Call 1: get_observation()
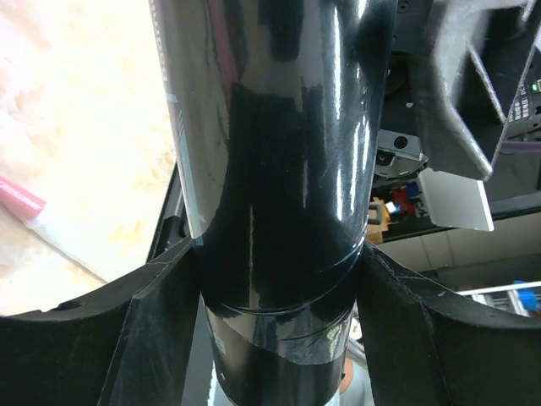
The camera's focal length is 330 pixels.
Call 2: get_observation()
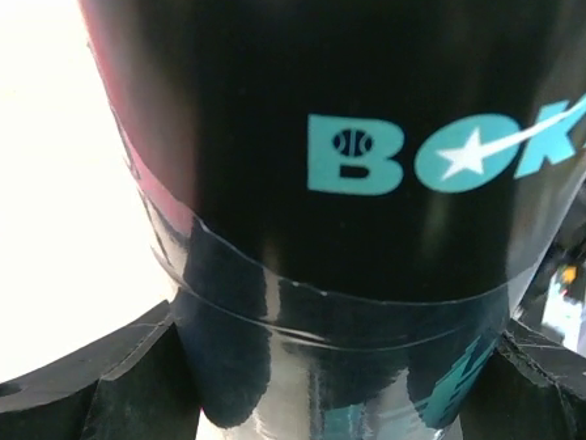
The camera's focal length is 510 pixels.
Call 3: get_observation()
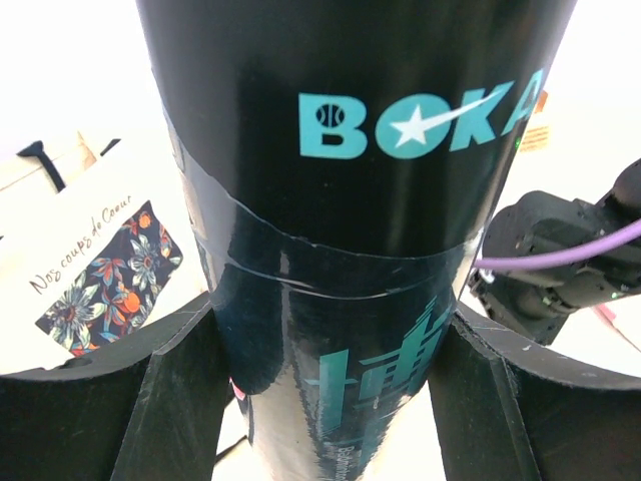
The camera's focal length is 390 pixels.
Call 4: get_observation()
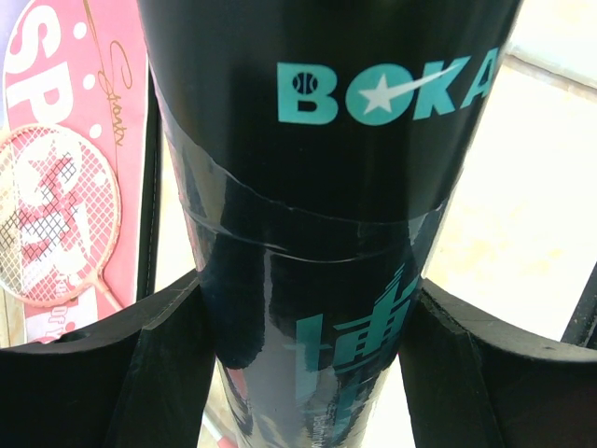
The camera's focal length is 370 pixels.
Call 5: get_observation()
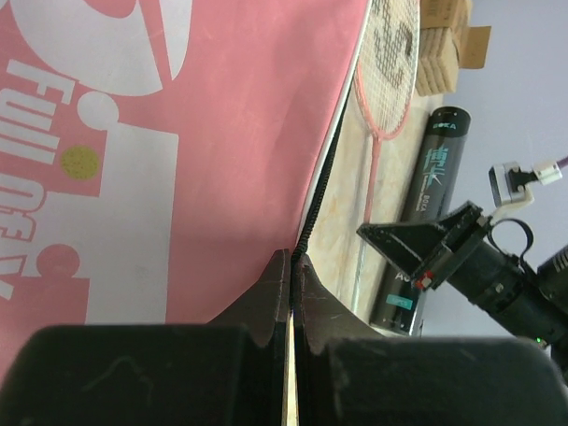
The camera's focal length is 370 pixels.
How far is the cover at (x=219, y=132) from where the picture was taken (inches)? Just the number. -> 6.1
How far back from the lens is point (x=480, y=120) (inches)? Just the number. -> 29.0
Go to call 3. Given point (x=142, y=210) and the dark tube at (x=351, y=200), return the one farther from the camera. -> point (x=142, y=210)
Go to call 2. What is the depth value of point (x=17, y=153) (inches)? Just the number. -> 20.6
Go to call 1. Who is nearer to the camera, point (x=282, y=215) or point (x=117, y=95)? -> point (x=282, y=215)
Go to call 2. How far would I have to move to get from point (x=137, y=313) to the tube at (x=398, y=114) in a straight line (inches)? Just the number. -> 17.8
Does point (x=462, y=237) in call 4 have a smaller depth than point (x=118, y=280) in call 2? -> yes
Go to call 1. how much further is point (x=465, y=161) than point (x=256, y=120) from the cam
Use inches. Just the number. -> 1.4
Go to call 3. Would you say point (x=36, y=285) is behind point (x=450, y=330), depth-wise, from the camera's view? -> yes
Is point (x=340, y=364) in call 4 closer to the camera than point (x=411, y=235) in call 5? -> yes
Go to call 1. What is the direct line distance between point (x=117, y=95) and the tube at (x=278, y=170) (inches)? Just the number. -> 14.8
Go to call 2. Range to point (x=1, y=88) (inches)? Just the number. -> 21.9
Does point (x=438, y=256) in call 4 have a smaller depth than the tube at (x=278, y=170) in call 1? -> no
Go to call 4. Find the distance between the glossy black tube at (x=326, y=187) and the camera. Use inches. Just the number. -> 2.4
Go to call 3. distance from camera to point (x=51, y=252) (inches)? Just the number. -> 17.9
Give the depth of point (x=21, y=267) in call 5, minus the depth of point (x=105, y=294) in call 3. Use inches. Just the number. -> -15.3
